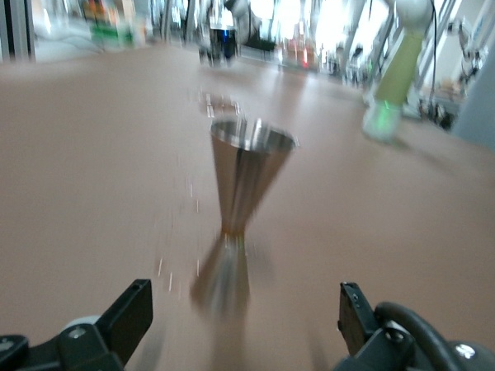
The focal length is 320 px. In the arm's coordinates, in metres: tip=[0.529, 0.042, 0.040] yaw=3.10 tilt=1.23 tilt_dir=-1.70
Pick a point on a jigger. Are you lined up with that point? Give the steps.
Jigger: pixel (240, 214)
Where the gripper would land if lowered vertically: (233, 350)
Gap right in the picture ≈ -0.008 m, ignoring height (the point only appears right of the landing spot because of the viewpoint)
Gap up in the picture ≈ 0.077 m
Picture right, in the arm's axes = (cos(yaw), sin(yaw)) = (cos(3.10), sin(3.10)) = (-0.999, 0.042)
Picture up, in the arm's axes = (-sin(yaw), cos(yaw)) = (-0.042, -0.999)
Move = gap right × picture right + gap up × picture up = -0.008 × (-0.999, 0.042) + 0.077 × (-0.042, -0.999) = (0.005, -0.077) m
Target = tip + move = (0.529, 0.042) + (0.005, -0.077) = (0.534, -0.035) m
Length of the move = √(0.005² + (-0.077)²) = 0.077 m
Lined up (within 0.02 m)? 0.077 ≥ 0.02, so no
